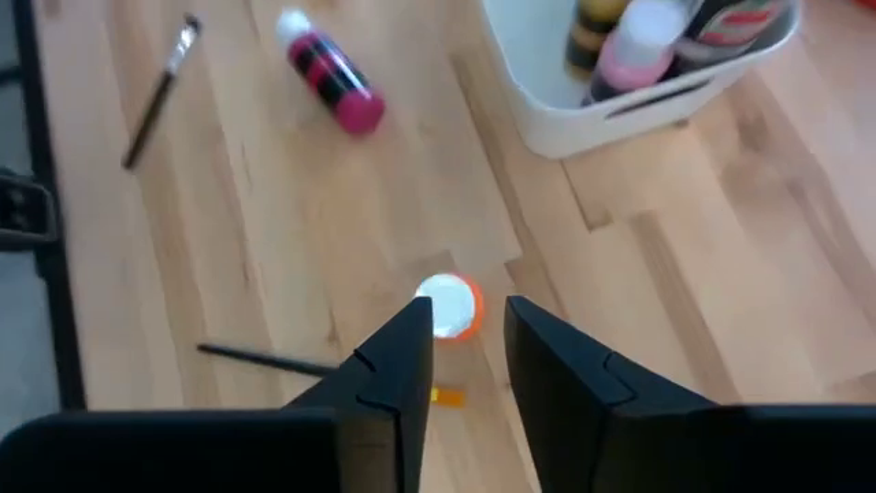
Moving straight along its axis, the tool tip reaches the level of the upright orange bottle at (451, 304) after 3 inches.
